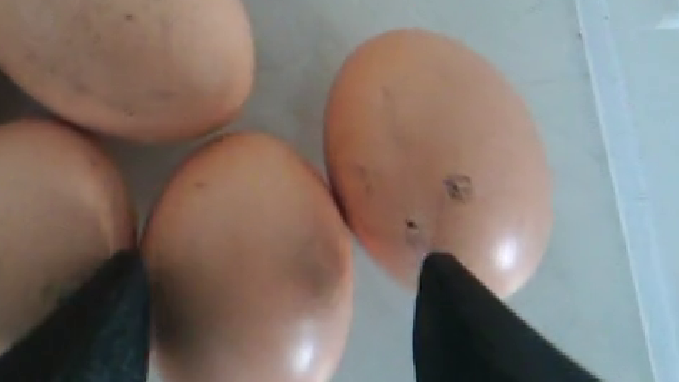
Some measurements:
Question: how much further forward from the jaw tips to the brown egg at <250, 281>
[millimeters] Just the number.
Answer: 5

Question: Which way is the brown egg at <250, 281> from the fingertips, left or right, and how far, in millimeters? Just the number. Use signs: + is left.
Answer: +6

